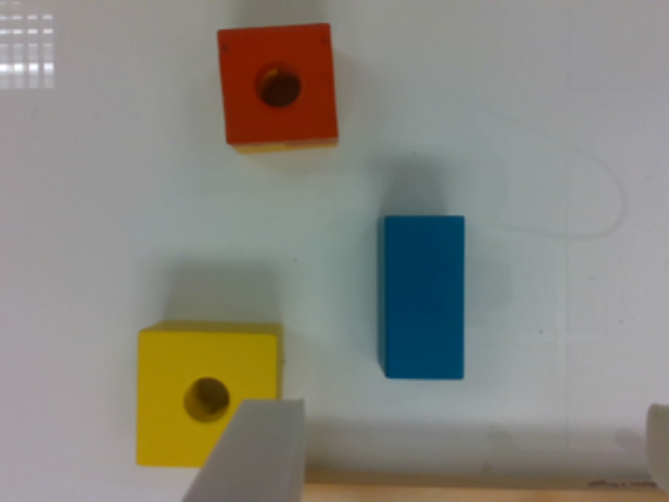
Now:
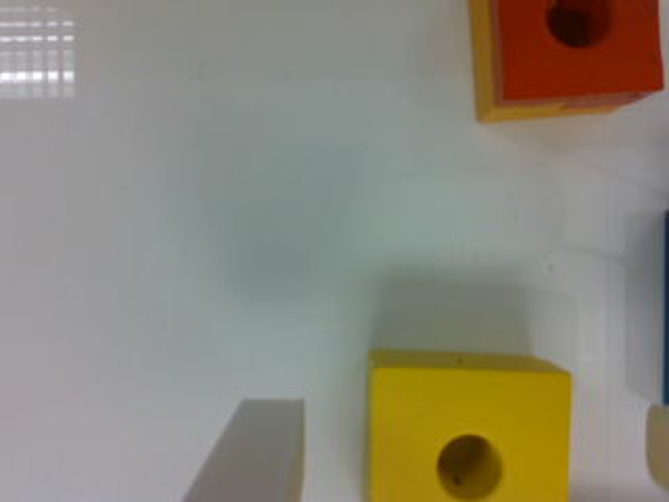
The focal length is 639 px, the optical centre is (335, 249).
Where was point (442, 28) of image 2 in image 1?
[212, 84]
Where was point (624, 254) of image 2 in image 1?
[348, 249]
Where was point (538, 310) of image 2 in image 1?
[286, 291]
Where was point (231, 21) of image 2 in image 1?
[56, 79]
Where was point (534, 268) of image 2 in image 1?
[283, 260]
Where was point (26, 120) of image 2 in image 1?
out of view
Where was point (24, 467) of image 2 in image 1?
out of view
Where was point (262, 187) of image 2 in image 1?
[81, 201]
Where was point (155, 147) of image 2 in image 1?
[3, 172]
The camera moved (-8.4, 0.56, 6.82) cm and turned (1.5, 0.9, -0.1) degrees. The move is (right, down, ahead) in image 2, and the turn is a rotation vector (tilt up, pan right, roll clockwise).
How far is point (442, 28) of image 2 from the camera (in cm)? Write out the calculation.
Same point in image 1: (212, 84)
Lens distortion: small
Corrected for the turn = (212, 84) rotated by (-1.5, -0.9, 0.1) degrees = (203, 101)
Shift in x = 203 − 442 = -239 px
Pixels from centre = 203 − 335 = -132 px
Depth = (focal length × move right − pixels from centre × move ahead) / shift = (639 × (-8.4) − (-132) × 6.82) / (-239) = (-5367.6 − (-900.24)) / (-239) = -4467.36 / (-239) = 18.7 cm
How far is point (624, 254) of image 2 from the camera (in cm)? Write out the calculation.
Same point in image 1: (348, 249)
Lens distortion: small
Corrected for the turn = (348, 249) rotated by (-1.5, -0.9, 0.1) degrees = (338, 266)
Shift in x = 338 − 624 = -286 px
Pixels from centre = 338 − 335 = 3 px
Depth = (focal length × move right − pixels from centre × move ahead) / shift = (639 × (-8.4) − 3 × 6.82) / (-286) = (-5367.6 − 20.46) / (-286) = -5388.06 / (-286) = 18.8 cm
